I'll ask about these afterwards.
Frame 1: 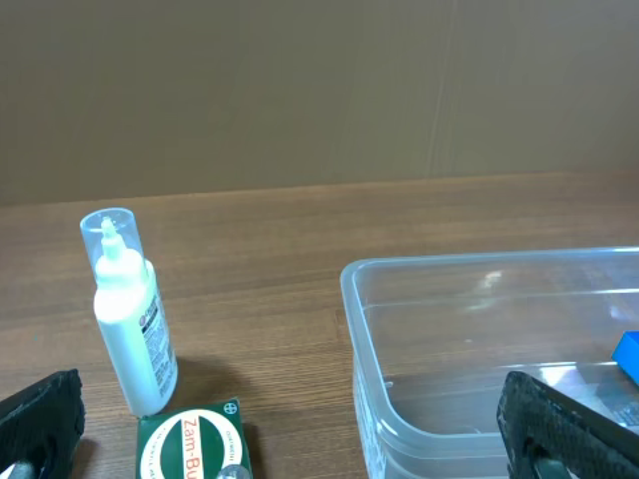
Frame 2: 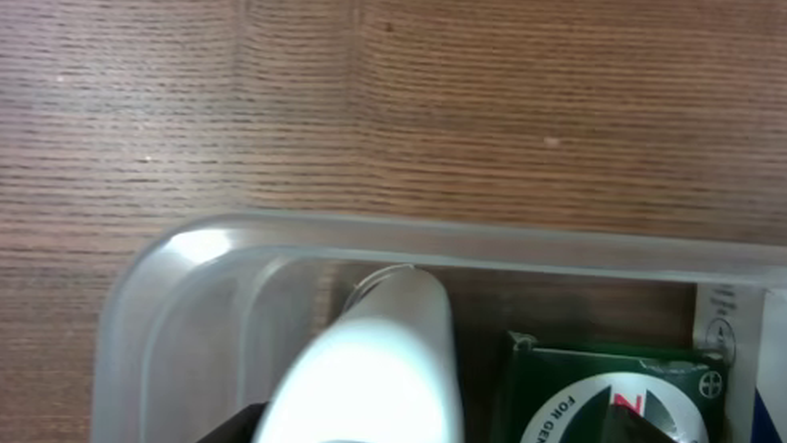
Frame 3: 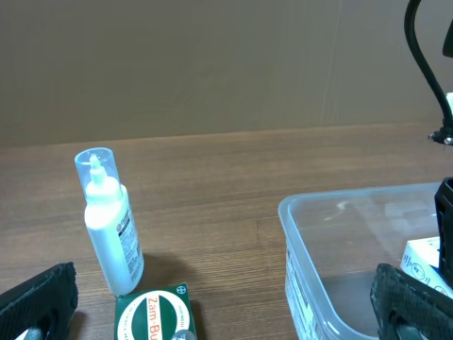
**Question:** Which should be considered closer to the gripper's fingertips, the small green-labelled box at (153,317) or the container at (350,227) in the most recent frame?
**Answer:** The small green-labelled box

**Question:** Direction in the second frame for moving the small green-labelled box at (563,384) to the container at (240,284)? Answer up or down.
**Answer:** Up

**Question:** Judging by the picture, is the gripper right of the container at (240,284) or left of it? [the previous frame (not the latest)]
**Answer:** Right

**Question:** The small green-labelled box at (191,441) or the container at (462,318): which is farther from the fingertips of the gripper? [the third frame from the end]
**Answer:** The container

